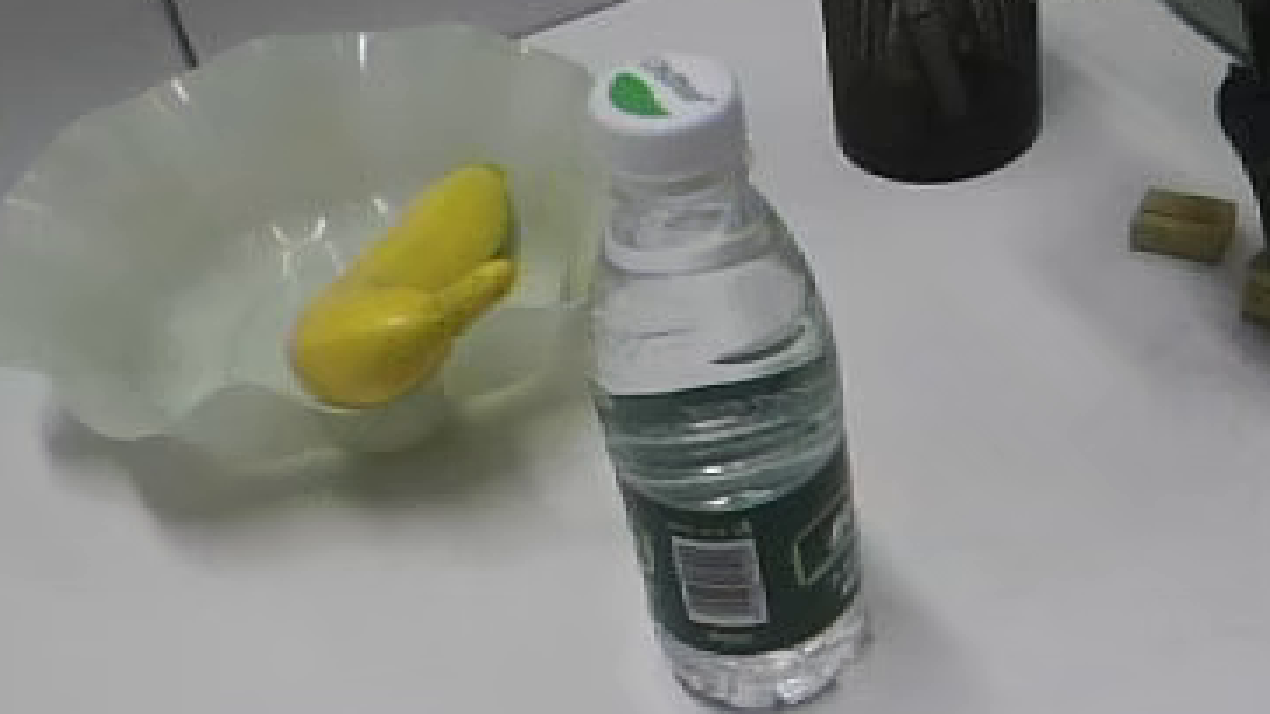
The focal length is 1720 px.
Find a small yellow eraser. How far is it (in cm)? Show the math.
Position in the image: (1177, 222)
Endpoints: (1136, 216), (1229, 235)
Size in pixels = √((1229 - 1136)² + (235 - 216)²) = 95 px
Actual size ≈ 3.2 cm
Depth = focal length · actual size / size in pixels = 1720 · 3.2 / 95 = 57.9 cm
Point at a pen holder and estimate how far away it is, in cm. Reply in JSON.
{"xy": [928, 19], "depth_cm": 58.6}
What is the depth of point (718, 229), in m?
0.37
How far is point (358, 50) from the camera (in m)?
0.62
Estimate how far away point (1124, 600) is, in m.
0.48
